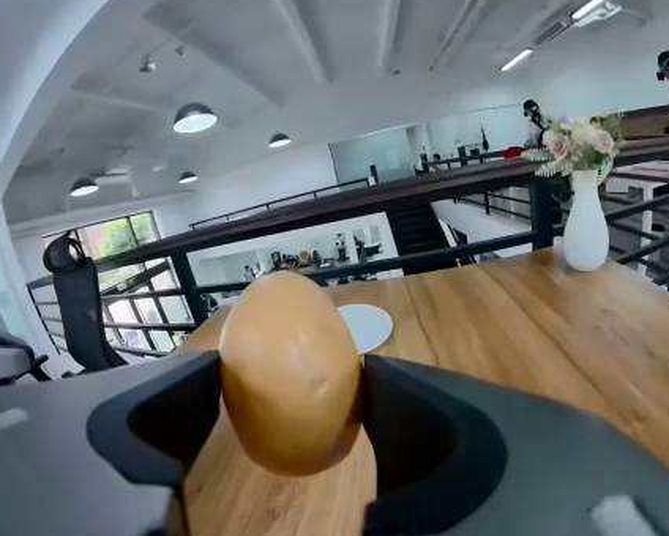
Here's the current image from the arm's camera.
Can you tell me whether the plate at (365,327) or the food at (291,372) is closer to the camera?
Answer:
The food sits closer.
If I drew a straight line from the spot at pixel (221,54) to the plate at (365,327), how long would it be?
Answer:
Close to 4.67m.
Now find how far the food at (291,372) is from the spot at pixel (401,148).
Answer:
7.15m or so.
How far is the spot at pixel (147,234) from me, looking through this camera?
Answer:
It's 5.88m away.
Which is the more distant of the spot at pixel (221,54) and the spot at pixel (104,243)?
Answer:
My answer is the spot at pixel (104,243).
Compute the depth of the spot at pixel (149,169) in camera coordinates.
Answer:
4.32m or so.
